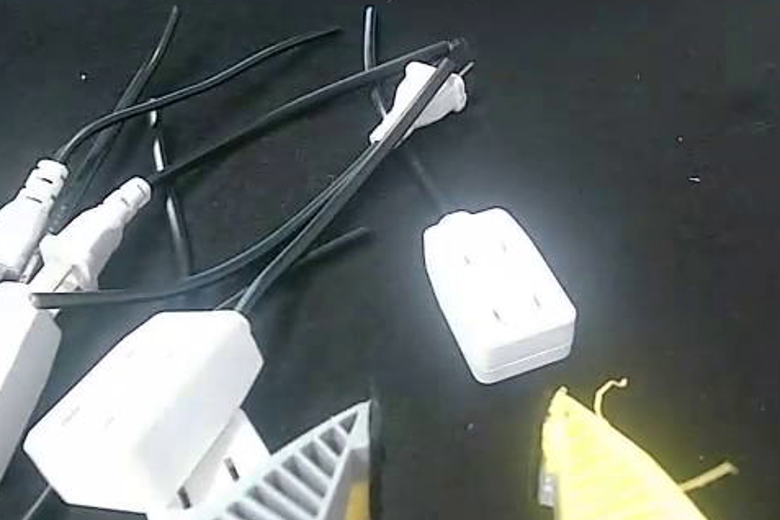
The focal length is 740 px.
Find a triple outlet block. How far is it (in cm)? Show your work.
Pixel: (499, 293)
Opposite edges: (461, 211), (536, 368)
Span in pixels = sqrt((536 - 461)^2 + (368 - 211)^2) = 174 px
Real span ≈ 5.3 cm
Depth = focal length * real span / span in pixels = 740 * 5.3 / 174 = 22.5 cm
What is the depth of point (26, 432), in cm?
20.3
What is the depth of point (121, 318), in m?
0.225
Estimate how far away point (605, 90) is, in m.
0.293
